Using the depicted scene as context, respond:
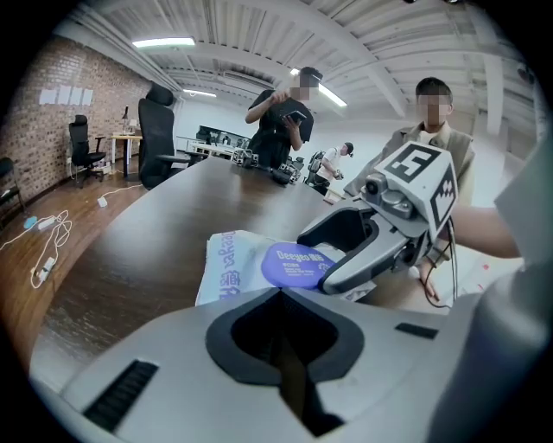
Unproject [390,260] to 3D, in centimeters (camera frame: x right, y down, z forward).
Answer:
(10.4, 3.6, 9.5)

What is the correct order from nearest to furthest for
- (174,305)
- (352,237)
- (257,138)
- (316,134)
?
(174,305), (352,237), (257,138), (316,134)

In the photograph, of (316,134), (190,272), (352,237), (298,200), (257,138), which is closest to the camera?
(190,272)

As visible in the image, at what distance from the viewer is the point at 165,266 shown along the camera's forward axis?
0.338 feet

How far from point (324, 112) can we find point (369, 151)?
7.443 feet

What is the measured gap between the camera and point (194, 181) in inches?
12.28

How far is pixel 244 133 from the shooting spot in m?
4.385

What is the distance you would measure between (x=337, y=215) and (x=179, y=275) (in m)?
0.199

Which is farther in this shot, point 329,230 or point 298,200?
point 298,200

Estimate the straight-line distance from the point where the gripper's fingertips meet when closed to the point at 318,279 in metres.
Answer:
0.036

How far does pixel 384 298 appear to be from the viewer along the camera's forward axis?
0.171 metres

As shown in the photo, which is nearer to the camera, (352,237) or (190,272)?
(190,272)

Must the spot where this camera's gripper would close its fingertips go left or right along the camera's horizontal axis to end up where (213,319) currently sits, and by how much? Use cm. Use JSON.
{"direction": "left", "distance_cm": 5.3}

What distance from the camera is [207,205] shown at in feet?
0.765

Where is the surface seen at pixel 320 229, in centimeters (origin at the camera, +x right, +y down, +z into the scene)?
(5.9, 1.2, 17.4)

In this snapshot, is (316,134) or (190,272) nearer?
(190,272)

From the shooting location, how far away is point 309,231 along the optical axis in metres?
0.172

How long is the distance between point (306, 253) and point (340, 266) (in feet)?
0.163

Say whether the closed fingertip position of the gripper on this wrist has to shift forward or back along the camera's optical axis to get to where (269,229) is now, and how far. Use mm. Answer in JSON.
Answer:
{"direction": "forward", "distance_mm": 130}

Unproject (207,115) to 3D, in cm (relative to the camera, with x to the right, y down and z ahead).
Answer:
(-259.2, -390.8, 366.7)

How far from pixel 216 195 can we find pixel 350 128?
12.229 feet

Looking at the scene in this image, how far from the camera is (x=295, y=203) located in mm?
455

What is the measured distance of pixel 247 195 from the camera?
350 mm

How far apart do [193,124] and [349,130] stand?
17.338 feet

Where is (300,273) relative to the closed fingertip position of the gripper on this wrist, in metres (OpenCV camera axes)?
(0.014, 0.000, 0.015)

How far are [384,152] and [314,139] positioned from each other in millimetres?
3957

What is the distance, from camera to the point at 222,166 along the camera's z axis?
1.907ft
